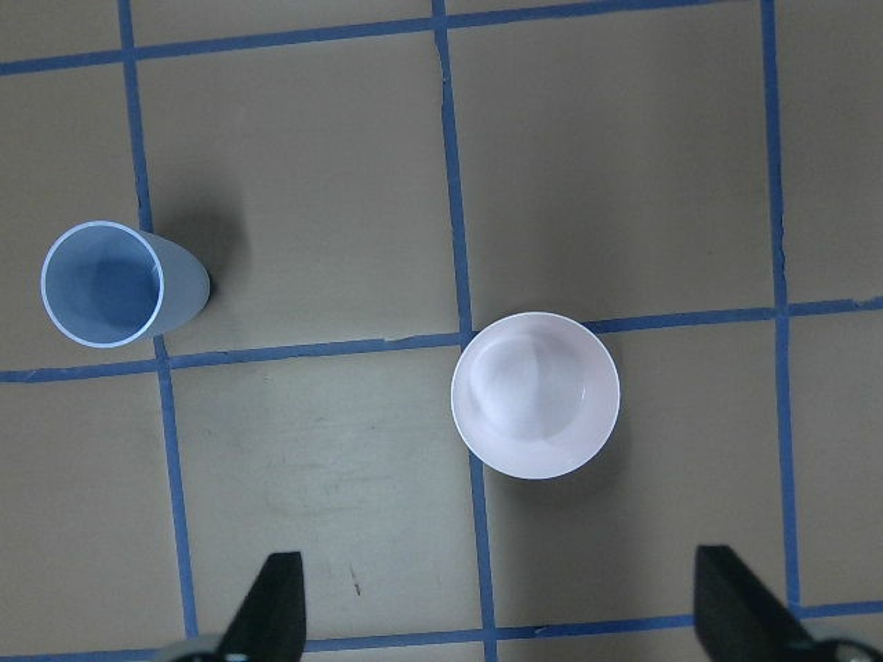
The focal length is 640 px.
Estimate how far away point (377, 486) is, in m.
0.51
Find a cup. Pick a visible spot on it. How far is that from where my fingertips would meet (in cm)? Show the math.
Where the fingertips would meet: at (494, 562), depth: about 16.0 cm
Cup: at (117, 286), depth: about 47.1 cm
Ahead = object depth - fingertip depth = 47.1 - 16.0 = 31.1 cm
Right of the fingertips: about -25.3 cm
Down from the fingertips: about -9.2 cm
Total distance = sqrt(ahead^2 + right^2 + down^2) = sqrt(31.1^2 + (-25.3)^2 + (-9.2)^2) = 41.1 cm
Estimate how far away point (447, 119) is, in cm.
48.7
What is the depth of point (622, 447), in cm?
50.0
